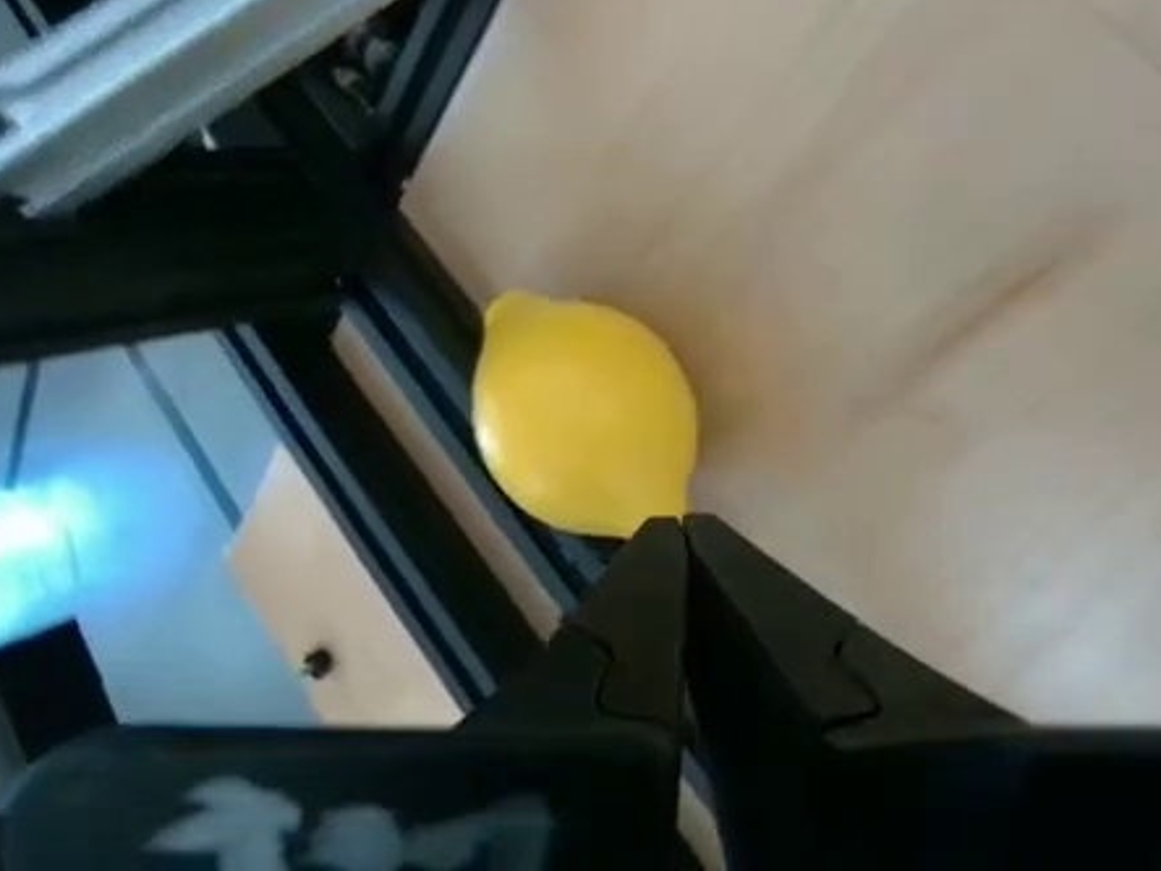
Judging by the image, how wide do you think the lemon @ column 587, row 419 is? A rough figure will do. -> 5 cm
distance from the black frame rail @ column 411, row 375 to the lemon @ column 587, row 419? A rough figure will do. -> 7 cm
Find the depth of the lemon @ column 587, row 419. A rough figure will do. -> 16 cm
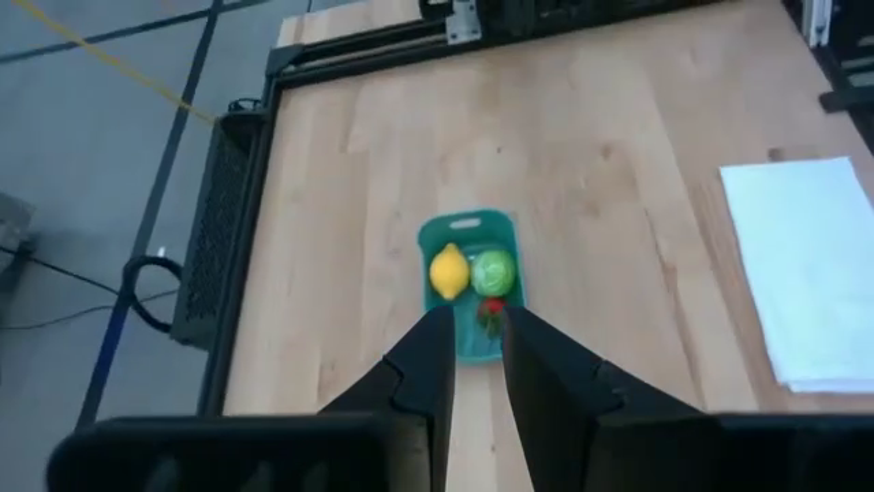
distance from the tupperware @ column 467, row 227 to the lemon @ column 448, row 271? A rough figure will do. -> 6 cm
Find the depth of the tupperware @ column 467, row 227. A rough figure will do. -> 48 cm
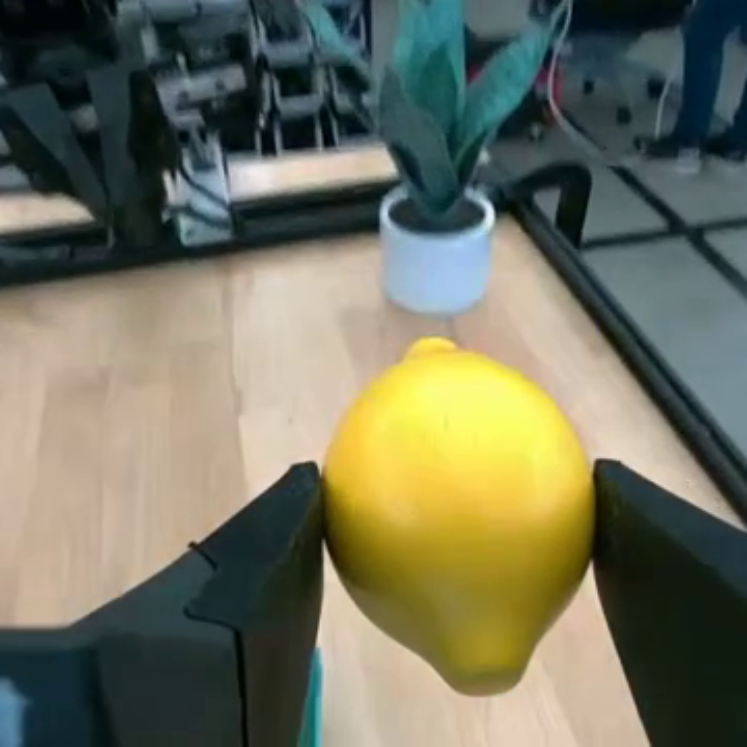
Find the depth of the lemon @ column 455, row 534. A rough figure will do. -> 9 cm
